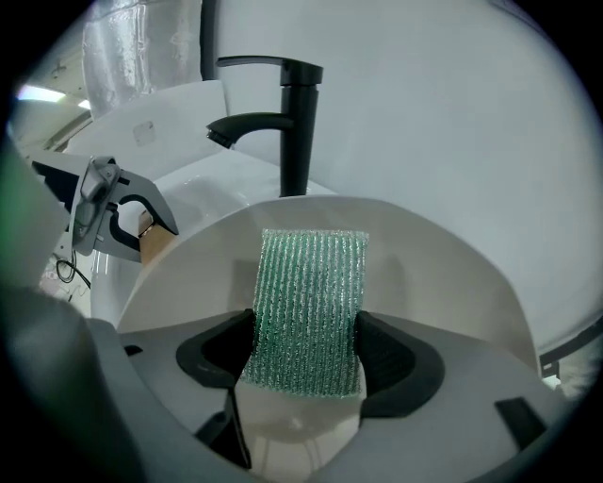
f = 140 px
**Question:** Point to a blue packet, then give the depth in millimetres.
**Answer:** Blue packet not visible

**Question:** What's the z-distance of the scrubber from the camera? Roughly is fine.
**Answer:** Approximately 84 mm

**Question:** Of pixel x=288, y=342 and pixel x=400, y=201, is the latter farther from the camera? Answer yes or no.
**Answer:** Yes

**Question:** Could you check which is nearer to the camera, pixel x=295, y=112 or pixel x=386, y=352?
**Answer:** Pixel x=386, y=352

